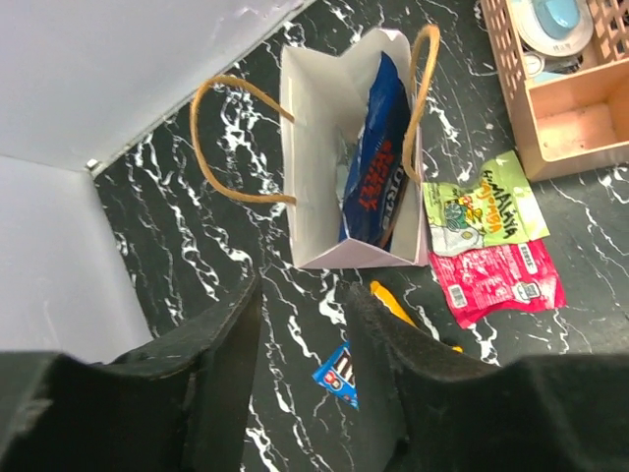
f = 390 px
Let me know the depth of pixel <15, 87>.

43.9 cm.

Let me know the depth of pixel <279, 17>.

49.4 cm.

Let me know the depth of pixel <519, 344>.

37.6 cm.

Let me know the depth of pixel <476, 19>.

40.8 cm.

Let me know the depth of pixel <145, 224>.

55.5 cm.

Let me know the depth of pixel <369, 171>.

28.8 cm.

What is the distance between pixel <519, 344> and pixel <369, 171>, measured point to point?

24.1 cm.

